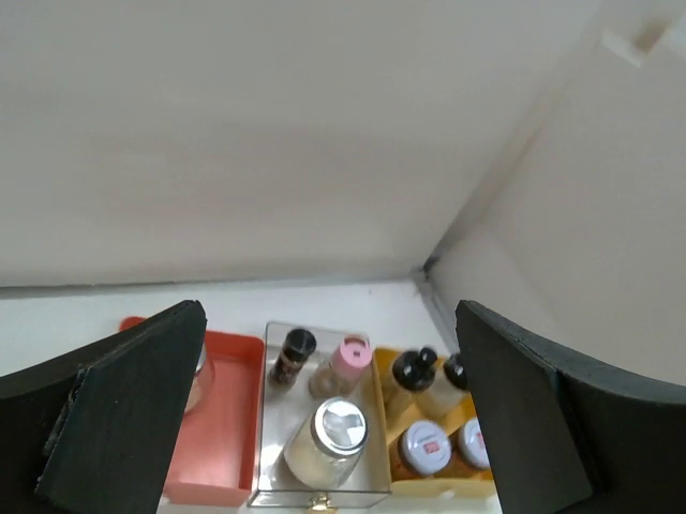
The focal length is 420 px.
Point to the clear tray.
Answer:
[277, 335]

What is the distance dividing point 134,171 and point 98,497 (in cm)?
48.2

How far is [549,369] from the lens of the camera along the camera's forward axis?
0.083m

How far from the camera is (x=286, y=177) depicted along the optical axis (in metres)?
0.587

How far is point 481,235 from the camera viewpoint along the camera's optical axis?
2.704 ft

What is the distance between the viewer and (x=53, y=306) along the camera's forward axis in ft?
1.834

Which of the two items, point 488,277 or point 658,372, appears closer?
point 658,372

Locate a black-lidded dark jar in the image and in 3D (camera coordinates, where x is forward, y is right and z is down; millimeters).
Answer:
[292, 357], at (537, -69, 120)

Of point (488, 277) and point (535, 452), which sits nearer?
point (535, 452)

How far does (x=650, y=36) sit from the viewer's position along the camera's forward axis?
55.9cm

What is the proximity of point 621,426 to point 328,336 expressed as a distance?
0.604 meters

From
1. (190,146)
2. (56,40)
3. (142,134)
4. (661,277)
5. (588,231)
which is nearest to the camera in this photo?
(56,40)

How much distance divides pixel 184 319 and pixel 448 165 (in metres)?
0.626

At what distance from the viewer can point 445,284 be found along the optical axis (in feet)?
2.937

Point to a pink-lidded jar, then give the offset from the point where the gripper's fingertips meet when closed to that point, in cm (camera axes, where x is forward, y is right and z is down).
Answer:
[345,367], offset (39.6, 0.6, 12.0)

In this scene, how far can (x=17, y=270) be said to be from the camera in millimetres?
541

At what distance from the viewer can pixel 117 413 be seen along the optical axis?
0.307 feet

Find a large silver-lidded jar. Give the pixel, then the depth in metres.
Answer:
[333,437], 0.472 metres

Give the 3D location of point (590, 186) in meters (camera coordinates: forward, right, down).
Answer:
(0.622, 0.365, -0.114)

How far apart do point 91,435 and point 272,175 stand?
0.518 metres

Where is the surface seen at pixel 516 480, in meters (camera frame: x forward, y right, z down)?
(0.100, 0.041, 0.052)
